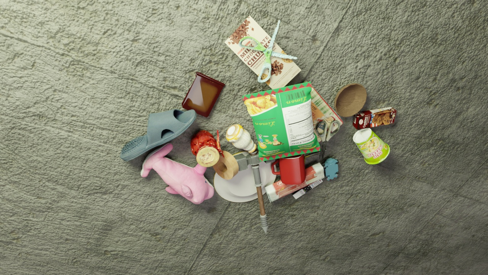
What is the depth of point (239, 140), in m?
1.081
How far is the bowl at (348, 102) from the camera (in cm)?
114.1
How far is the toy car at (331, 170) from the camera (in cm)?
129.6
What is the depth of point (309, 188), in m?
1.329
